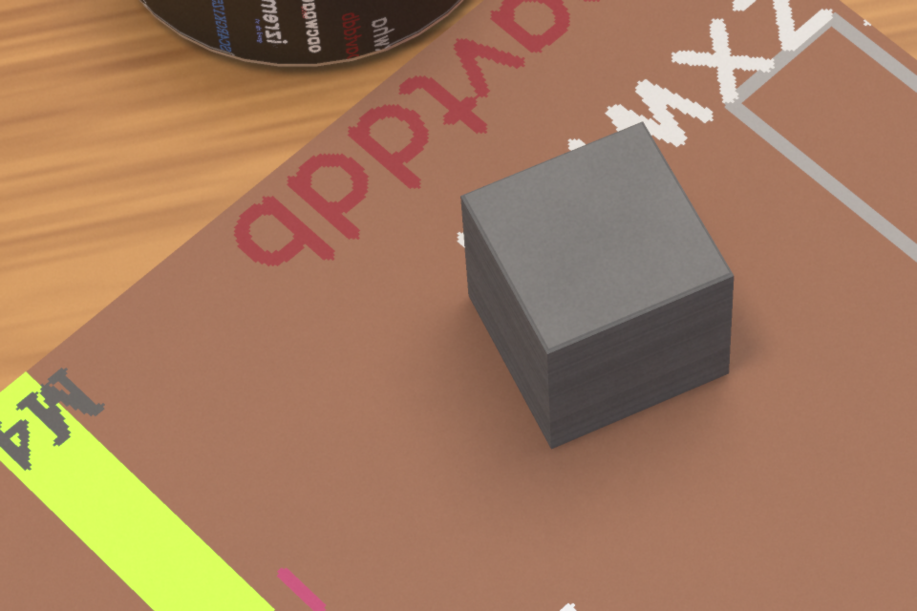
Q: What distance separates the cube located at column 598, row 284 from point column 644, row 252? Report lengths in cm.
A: 1.1 cm
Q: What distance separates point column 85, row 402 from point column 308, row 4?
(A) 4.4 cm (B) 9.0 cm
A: (B) 9.0 cm
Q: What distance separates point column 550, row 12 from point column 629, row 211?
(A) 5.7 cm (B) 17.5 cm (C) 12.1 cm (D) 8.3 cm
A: (D) 8.3 cm
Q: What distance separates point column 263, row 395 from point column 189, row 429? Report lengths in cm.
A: 1.6 cm
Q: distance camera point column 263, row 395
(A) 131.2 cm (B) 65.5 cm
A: (B) 65.5 cm
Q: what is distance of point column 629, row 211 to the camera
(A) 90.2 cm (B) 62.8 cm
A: (B) 62.8 cm
